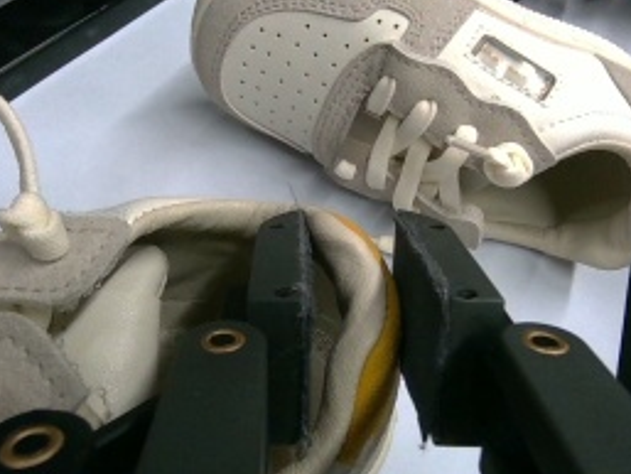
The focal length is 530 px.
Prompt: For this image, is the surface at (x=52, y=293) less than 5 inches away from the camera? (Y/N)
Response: Y

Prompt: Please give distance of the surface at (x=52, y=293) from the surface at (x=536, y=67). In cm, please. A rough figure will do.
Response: 14 centimeters

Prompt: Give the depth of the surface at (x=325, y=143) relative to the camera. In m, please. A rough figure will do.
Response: 0.17 meters

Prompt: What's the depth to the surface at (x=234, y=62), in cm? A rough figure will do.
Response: 16 centimeters

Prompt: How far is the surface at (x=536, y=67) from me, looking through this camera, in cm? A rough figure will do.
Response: 15 centimeters

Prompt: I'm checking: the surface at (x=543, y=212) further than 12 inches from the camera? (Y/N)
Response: N

